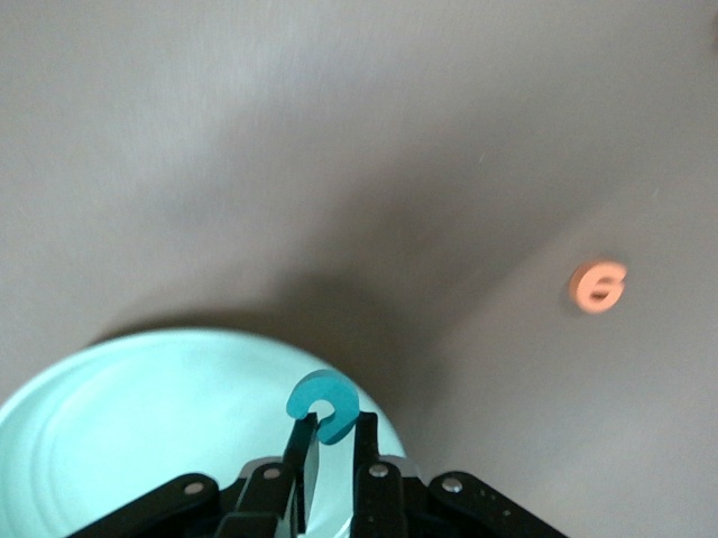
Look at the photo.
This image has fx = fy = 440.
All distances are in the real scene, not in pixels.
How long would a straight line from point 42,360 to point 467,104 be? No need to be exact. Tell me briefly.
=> From point 42,360 to point 467,104 it is 22cm.
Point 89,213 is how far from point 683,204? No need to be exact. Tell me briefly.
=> Measured point to point, point 683,204 and point 89,213 are 28cm apart.
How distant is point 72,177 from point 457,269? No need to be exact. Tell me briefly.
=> Point 72,177 lies at a distance from point 457,269 of about 17cm.
